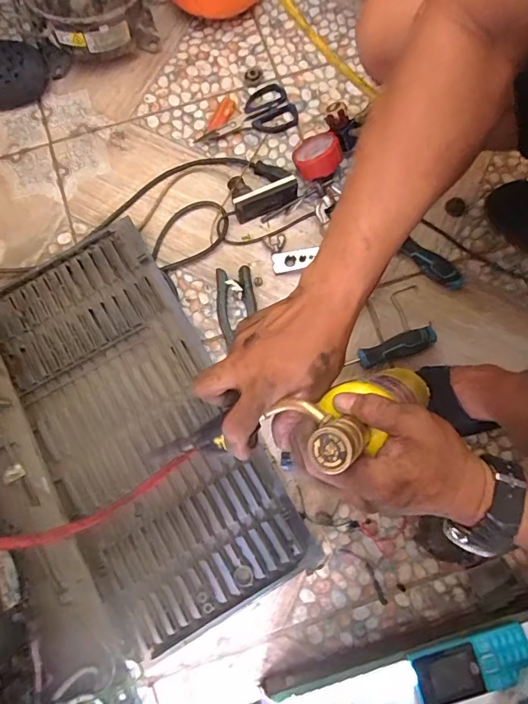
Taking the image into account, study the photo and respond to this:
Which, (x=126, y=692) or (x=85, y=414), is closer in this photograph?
(x=126, y=692)

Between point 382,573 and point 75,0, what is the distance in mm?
893

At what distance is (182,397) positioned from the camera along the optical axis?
61.6cm

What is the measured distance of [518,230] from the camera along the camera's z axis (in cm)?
64.5

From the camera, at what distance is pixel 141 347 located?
625 millimetres

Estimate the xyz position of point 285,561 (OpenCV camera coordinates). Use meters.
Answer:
(0.025, 0.270, 0.594)

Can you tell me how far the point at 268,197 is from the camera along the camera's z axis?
0.661 meters

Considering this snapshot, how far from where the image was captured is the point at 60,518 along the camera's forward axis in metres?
0.528

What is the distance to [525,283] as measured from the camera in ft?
2.257

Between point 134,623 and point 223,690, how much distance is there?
0.138m

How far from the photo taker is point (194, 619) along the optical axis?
579 mm

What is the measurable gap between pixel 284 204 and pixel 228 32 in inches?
13.80

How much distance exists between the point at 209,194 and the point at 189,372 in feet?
0.958

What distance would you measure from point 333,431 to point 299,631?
0.440m

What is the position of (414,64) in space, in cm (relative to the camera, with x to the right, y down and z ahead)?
(11.2, -21.8, 33.1)

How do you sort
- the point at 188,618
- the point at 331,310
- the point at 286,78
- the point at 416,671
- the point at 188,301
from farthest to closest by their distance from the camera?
the point at 286,78, the point at 188,301, the point at 188,618, the point at 416,671, the point at 331,310

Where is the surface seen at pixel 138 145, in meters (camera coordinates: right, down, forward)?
(-0.208, -0.341, 0.700)

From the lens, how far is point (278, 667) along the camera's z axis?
0.586 m

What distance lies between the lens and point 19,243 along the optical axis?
2.186ft

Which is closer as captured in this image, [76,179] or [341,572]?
[341,572]

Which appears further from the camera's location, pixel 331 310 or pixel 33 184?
pixel 33 184

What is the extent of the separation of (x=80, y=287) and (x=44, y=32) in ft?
1.301

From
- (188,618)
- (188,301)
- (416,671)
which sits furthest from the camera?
(188,301)
